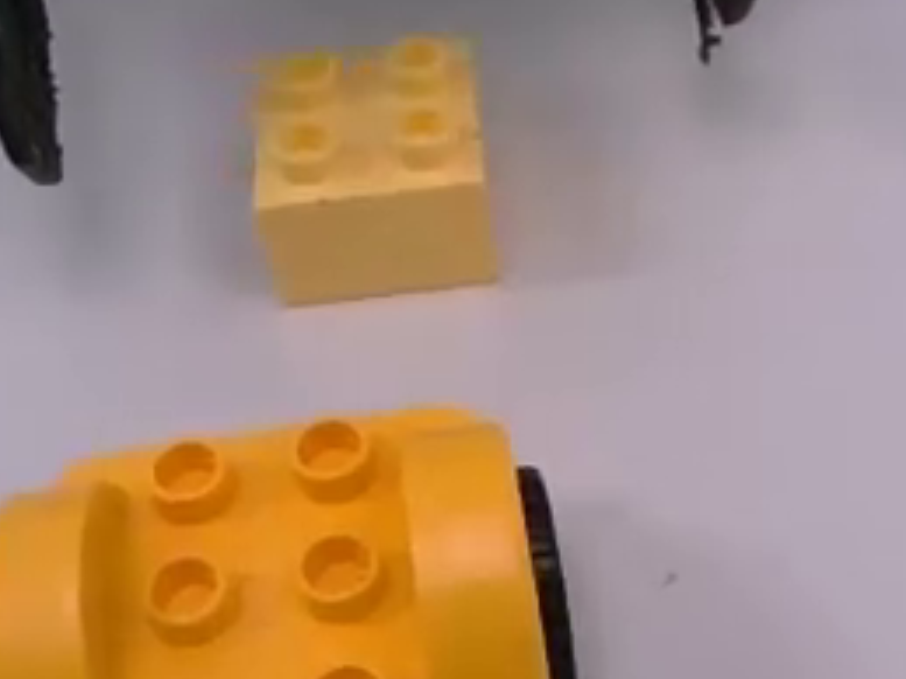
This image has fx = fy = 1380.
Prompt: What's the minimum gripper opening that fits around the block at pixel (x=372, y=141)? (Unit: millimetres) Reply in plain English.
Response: The breadth of the block at pixel (x=372, y=141) is about 31 mm.

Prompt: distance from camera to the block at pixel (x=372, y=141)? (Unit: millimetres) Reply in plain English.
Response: Seen from the camera, the block at pixel (x=372, y=141) lies at a depth of 192 mm.

